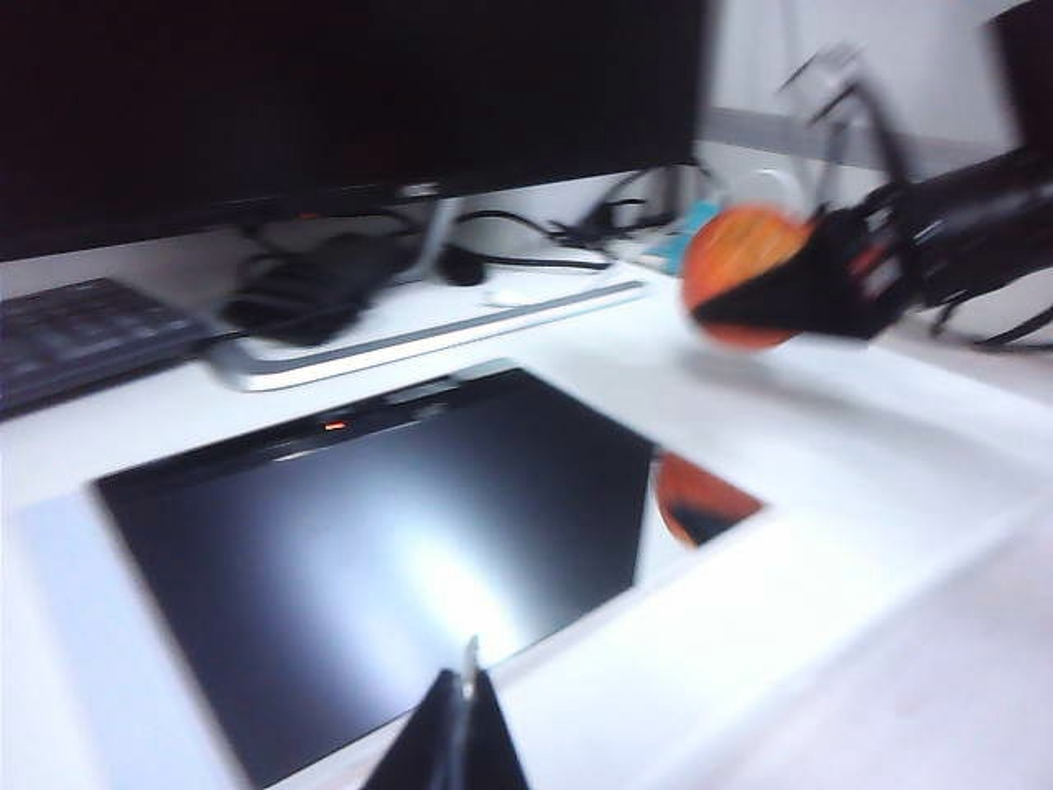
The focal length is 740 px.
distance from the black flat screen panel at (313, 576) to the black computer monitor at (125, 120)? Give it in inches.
Just about 10.0 in.
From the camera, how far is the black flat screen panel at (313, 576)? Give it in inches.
The depth is 11.2 in.
